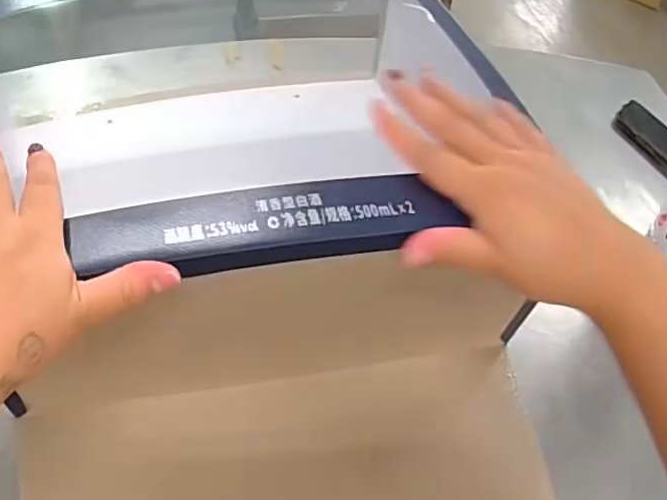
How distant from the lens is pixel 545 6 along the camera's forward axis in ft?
8.467

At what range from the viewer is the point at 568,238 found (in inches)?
12.76

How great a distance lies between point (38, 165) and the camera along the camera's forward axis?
1.044 ft

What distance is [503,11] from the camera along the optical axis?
8.231 feet

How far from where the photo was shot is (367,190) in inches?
13.55

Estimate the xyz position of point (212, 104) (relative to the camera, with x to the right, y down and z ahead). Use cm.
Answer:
(-11.5, -15.2, 61.9)

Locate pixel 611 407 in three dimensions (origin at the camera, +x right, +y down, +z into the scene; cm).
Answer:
(24.7, 11.1, 47.9)

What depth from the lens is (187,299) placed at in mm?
423

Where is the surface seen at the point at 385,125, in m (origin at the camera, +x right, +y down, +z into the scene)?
(0.034, -0.074, 0.362)

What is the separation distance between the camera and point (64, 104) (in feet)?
1.971

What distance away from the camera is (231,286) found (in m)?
0.440

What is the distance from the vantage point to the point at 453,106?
1.224 ft
